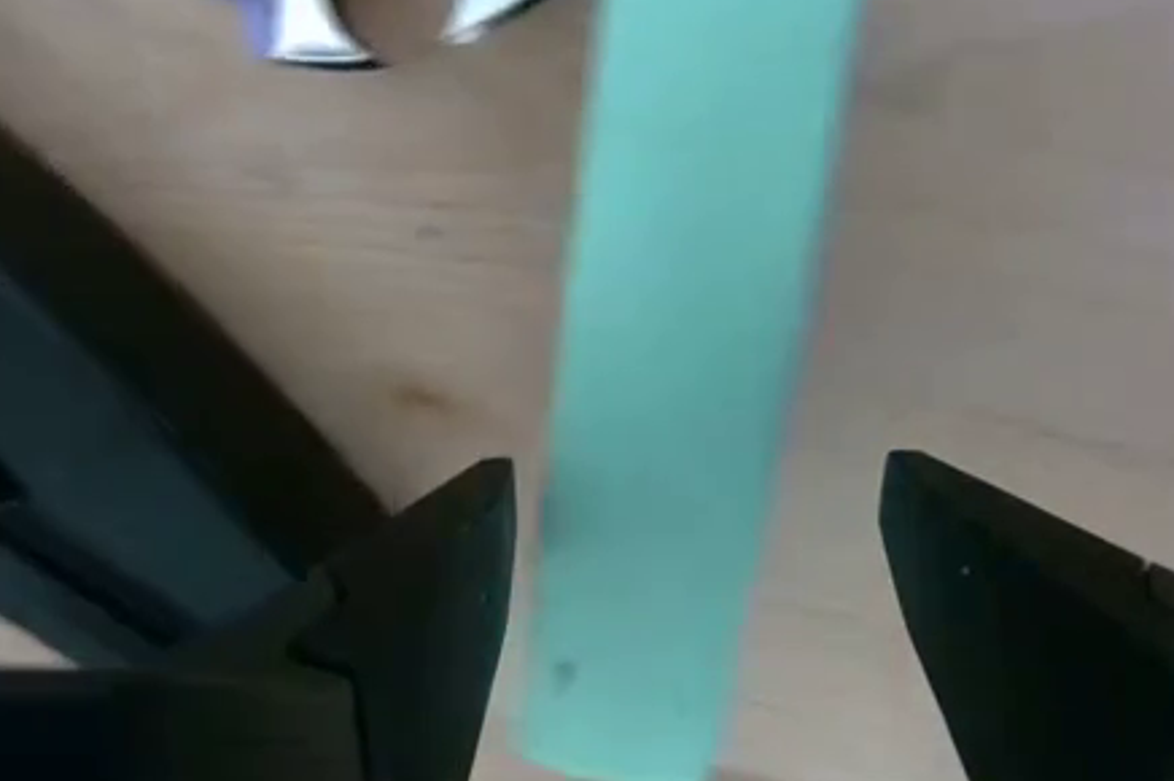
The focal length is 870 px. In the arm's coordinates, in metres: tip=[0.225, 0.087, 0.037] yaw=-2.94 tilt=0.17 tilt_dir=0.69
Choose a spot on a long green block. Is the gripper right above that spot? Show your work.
Long green block: pixel (696, 335)
Going straight down, the gripper lands at: (695, 487)
Error right in the picture ≈ -0.001 m
Error up in the picture ≈ 0.020 m
Picture right, in the arm's axes = (cos(yaw), sin(yaw)) = (cos(-2.94), sin(-2.94)) = (-0.980, -0.200)
Picture up, in the arm's axes = (-sin(yaw), cos(yaw)) = (0.200, -0.980)
Move = error right × picture right + error up × picture up = -0.001 × (-0.980, -0.200) + 0.020 × (0.200, -0.980) = (0.005, -0.019) m
Target = tip + move = (0.225, 0.087) + (0.005, -0.019) = (0.230, 0.068) m
Length of the move = √(0.005² + (-0.019)²) = 0.01965 m
Lined up (within 0.02 m)? 0.01965 < 0.02, so yes
